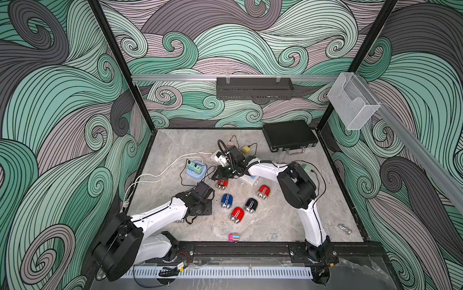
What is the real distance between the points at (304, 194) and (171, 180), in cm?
70.5
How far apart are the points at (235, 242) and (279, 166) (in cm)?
42.4
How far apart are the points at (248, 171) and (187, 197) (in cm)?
26.3
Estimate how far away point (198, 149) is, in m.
1.126
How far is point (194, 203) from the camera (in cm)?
62.0
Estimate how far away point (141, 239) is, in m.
0.435
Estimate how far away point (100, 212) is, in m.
0.774
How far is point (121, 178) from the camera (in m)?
0.931
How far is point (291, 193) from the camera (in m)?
0.548
